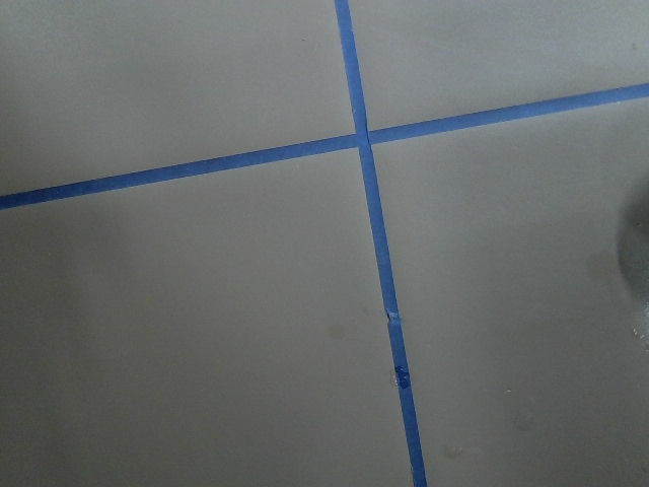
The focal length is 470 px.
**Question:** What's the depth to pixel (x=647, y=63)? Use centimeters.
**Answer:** The distance between the lens and pixel (x=647, y=63) is 33.7 cm.

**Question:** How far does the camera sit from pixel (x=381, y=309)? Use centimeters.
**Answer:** The depth of pixel (x=381, y=309) is 34.9 cm.

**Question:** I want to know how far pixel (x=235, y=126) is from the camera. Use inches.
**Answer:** Pixel (x=235, y=126) lies at roughly 13.5 in from the camera.

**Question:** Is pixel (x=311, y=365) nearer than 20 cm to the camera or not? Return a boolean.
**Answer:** False

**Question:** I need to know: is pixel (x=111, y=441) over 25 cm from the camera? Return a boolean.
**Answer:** True

